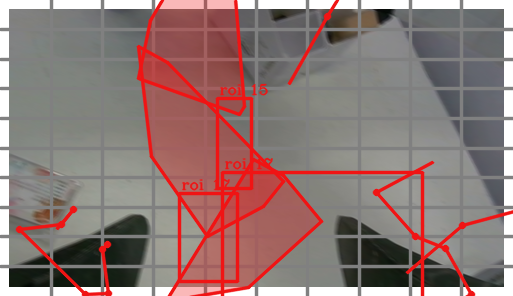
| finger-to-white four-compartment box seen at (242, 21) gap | 41 cm |
